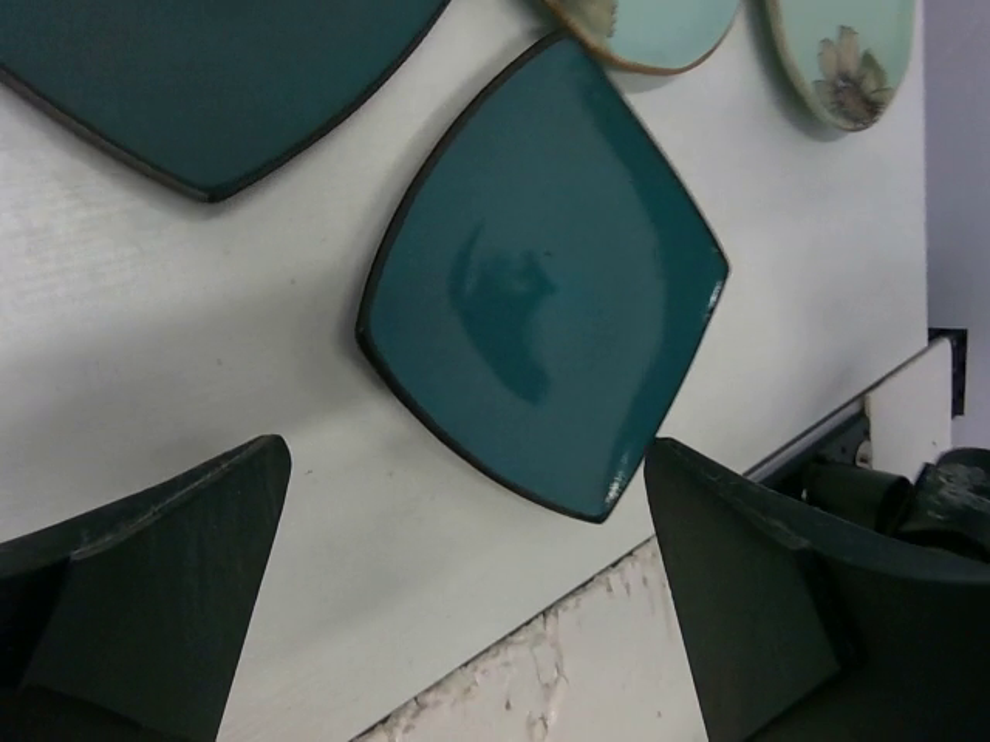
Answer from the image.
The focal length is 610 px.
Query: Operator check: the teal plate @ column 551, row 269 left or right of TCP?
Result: Right.
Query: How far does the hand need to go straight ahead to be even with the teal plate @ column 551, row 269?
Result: 132 millimeters.
